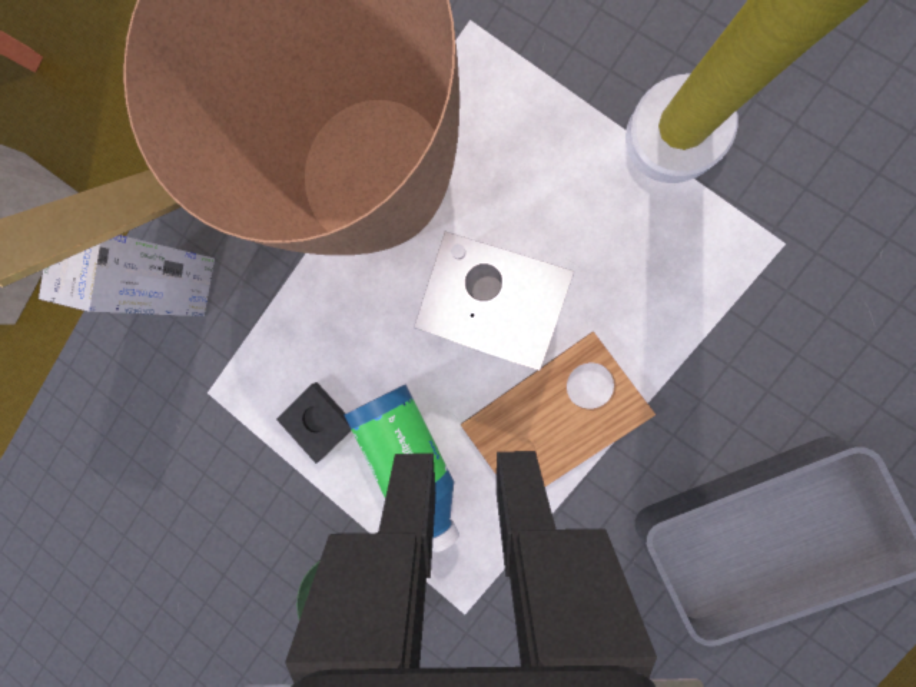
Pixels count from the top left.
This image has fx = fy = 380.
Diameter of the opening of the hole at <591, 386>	46 mm
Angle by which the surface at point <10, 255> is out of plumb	37 degrees
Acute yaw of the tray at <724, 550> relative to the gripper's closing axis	25 degrees
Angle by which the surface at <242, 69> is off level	80 degrees
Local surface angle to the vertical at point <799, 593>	0 degrees
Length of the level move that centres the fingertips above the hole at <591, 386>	96 mm
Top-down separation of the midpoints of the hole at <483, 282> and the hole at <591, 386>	137 mm
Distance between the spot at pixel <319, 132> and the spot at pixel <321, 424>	307 mm
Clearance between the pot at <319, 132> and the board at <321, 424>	141 mm
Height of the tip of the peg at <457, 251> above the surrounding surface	8 mm
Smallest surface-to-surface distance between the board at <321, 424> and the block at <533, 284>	131 mm
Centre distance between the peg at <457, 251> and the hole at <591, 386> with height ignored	168 mm
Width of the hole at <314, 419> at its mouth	28 mm
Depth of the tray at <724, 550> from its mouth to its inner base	27 mm
